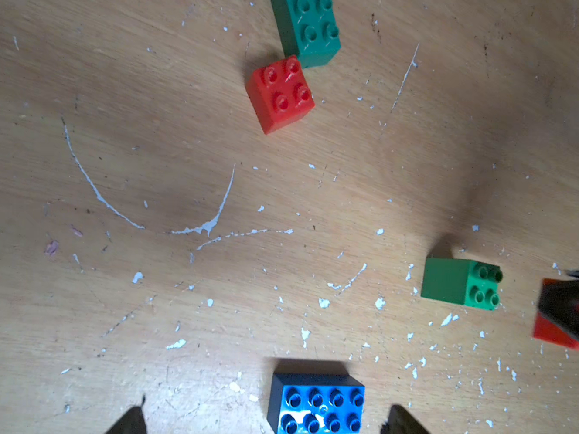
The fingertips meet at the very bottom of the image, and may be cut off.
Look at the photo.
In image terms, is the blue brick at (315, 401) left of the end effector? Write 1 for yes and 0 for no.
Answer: 0
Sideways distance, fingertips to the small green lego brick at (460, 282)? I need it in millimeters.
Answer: Best guess: 150 mm right.
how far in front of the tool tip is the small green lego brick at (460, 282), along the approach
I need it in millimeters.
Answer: 122 mm from the fingertips.
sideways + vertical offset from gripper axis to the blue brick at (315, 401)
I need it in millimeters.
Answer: You'd move 39 mm right and 86 mm down.
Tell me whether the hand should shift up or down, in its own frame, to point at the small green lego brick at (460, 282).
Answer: Move down.
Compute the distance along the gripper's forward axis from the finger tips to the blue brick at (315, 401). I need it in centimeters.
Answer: That'd be 7.2 cm.
